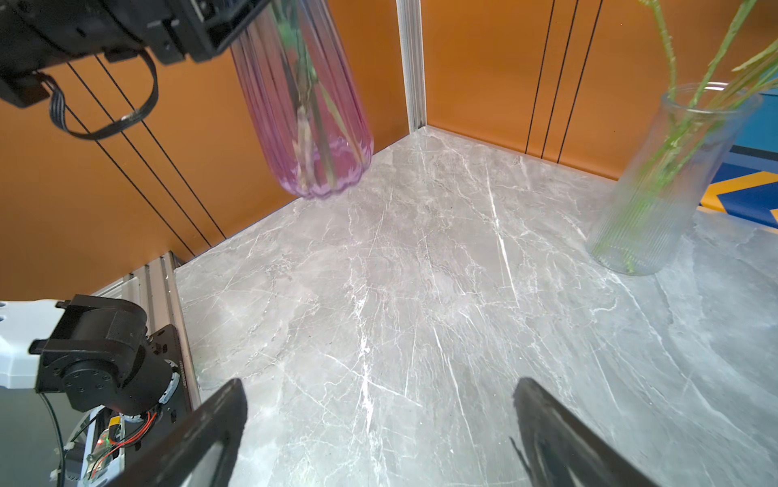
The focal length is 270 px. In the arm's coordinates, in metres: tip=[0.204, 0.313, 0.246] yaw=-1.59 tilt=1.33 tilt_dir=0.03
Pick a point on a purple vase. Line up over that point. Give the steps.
Purple vase: pixel (306, 110)
Going straight down, the gripper lands: below the image
Gap right in the image: about -0.043 m
Gap up in the image: about 0.169 m
Image right, in the arm's axes = (cos(yaw), sin(yaw)) = (cos(-1.59), sin(-1.59)) = (-0.019, -1.000)
Image up, in the arm's axes = (-sin(yaw), cos(yaw)) = (1.000, -0.019)
Move = gap right * image right + gap up * image up = -0.043 * (-0.019, -1.000) + 0.169 * (1.000, -0.019) = (0.170, 0.040) m
Goal = tip + move = (0.204, 0.313) + (0.170, 0.040) = (0.374, 0.353) m
Length of the move = sqrt(0.170^2 + 0.040^2) = 0.175 m
Lined up before moving (within 0.02 m)? 0.175 >= 0.02, so no
